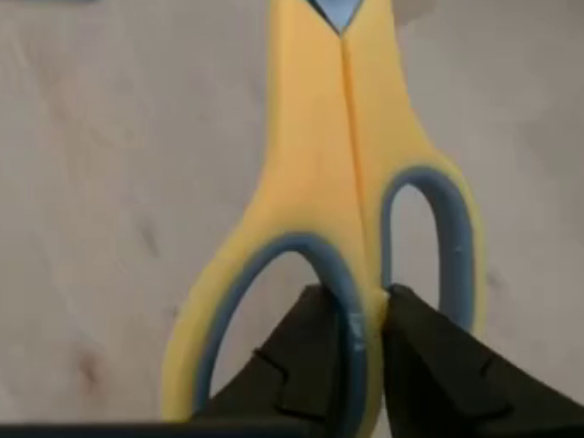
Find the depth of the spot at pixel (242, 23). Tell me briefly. Estimated at 20.1 centimeters.
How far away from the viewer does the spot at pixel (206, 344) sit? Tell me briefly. The spot at pixel (206, 344) sits about 8.5 centimeters away.
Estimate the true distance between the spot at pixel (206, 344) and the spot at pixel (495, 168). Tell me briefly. It comes to 13.8 centimeters.
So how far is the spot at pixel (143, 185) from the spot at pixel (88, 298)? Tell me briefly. roughly 4.1 centimeters
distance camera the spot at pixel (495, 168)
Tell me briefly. About 18.9 centimeters from the camera.
